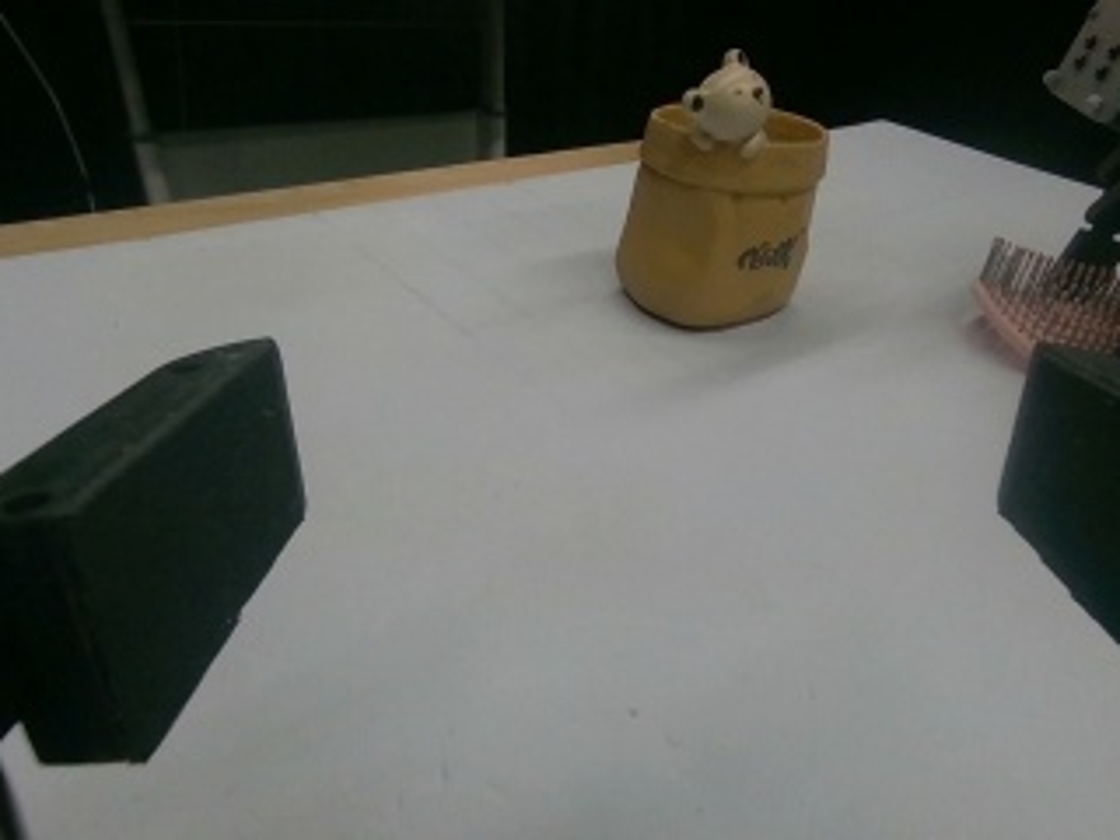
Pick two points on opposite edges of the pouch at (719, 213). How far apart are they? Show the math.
Physical size ~ 7.2 cm
Edge pixels: (696, 326), (733, 148)
Apparent size = sqrt((733 - 696)**2 + (326 - 148)**2) = 182 px
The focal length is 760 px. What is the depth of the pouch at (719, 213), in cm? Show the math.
Distance = focal length * physical size / apparent size = 760 * 7.2 / 182 = 30.1 cm
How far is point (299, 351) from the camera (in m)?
0.284
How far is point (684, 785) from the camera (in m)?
0.157
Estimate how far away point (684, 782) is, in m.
0.157
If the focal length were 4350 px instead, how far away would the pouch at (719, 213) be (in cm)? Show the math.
Distance = focal length * physical size / apparent size = 4350 * 7.2 / 182 = 172.1 cm
